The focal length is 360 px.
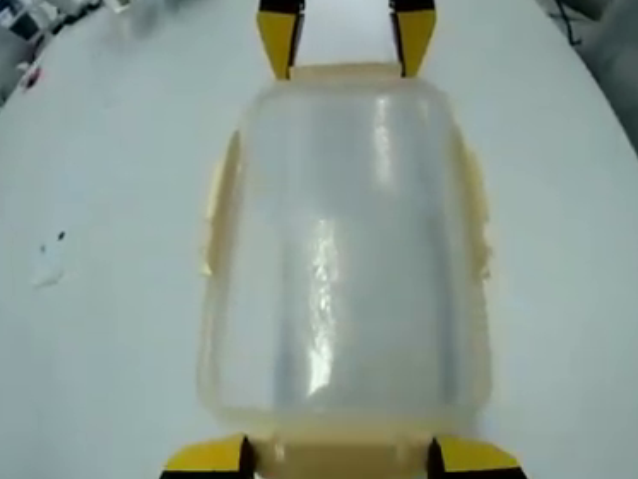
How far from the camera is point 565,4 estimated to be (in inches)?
32.25

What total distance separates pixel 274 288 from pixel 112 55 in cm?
59.6

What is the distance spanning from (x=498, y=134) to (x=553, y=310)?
0.15m

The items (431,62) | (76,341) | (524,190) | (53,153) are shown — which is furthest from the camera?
(53,153)

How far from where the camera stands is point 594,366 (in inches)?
6.97

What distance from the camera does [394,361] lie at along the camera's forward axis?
0.18m

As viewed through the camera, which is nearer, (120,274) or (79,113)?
(120,274)

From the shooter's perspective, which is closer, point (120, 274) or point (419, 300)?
point (419, 300)

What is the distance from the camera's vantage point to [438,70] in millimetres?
318

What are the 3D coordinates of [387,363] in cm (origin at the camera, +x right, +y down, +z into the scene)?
(3.6, 6.6, 18.3)

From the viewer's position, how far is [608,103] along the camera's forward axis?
0.27 meters

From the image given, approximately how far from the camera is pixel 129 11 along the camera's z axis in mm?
637

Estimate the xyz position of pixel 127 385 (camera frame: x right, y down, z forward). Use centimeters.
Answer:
(-15.3, 11.1, 24.1)

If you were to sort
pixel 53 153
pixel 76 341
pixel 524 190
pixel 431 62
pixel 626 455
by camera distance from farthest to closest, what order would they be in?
pixel 53 153
pixel 431 62
pixel 76 341
pixel 524 190
pixel 626 455

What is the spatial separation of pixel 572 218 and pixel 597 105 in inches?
6.10

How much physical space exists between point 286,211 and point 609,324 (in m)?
0.23

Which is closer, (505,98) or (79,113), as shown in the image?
(505,98)

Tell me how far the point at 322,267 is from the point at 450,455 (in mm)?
141

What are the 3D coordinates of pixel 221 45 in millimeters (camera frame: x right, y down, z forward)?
(-131, -258, 421)

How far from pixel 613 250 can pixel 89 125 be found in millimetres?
608

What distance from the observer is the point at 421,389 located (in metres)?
0.17

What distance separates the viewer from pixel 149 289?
0.27 metres

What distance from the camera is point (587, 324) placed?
0.626ft
